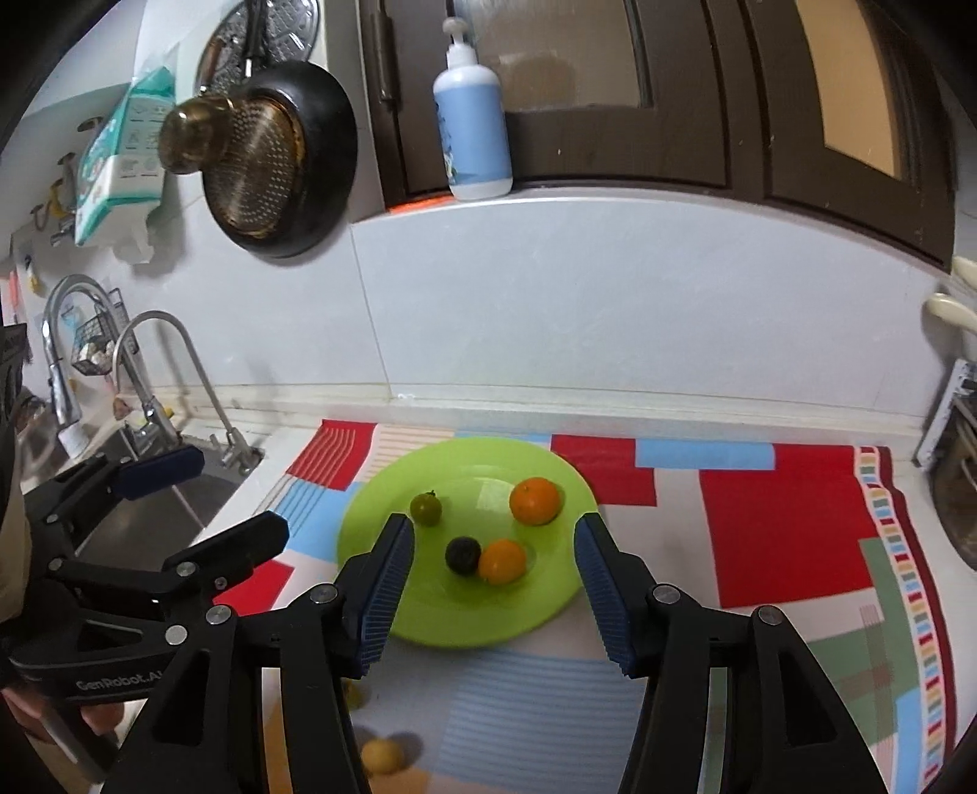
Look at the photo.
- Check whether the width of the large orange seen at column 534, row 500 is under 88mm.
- yes
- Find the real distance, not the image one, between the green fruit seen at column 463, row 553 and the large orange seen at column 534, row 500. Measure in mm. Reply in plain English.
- Just about 70mm.
